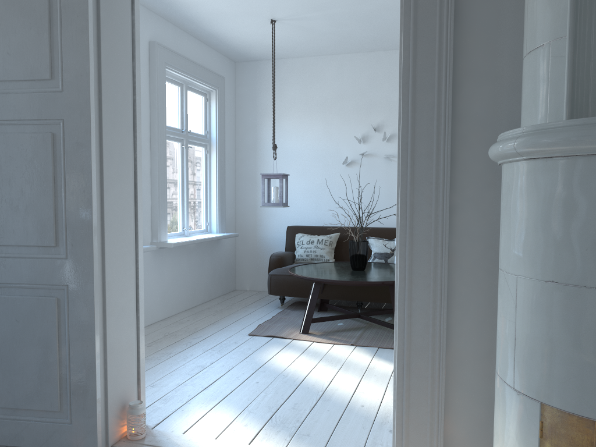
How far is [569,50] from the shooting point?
1.29 meters

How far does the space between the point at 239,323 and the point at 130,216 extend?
2454 mm

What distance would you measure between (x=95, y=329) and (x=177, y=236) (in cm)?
296

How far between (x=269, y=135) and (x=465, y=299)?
470 centimetres

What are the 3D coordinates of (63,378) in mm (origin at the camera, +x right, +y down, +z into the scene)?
(-1045, 646, 2297)

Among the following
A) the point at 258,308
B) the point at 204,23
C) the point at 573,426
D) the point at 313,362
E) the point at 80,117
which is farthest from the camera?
the point at 258,308

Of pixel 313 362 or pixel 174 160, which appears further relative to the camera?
pixel 174 160

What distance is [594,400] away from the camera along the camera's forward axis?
48.3 inches

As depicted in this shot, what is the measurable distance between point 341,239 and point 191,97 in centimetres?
224

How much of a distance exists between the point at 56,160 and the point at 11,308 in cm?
69

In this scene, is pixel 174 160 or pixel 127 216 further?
pixel 174 160

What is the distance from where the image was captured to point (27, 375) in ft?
7.59

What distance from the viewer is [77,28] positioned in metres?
2.17

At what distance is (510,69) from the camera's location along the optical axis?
1.78 m

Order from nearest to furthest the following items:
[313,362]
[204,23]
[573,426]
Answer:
1. [573,426]
2. [313,362]
3. [204,23]

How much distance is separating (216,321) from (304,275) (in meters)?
1.03

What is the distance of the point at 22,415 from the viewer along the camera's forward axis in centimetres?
234

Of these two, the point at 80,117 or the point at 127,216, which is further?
the point at 127,216

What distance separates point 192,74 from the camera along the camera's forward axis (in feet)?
17.0

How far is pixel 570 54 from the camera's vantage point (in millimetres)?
1292

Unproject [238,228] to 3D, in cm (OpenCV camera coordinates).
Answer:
(-75, -6, 644)

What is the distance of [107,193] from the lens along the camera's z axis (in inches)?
91.1

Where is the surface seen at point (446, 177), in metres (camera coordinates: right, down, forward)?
(0.52, -0.20, 1.81)
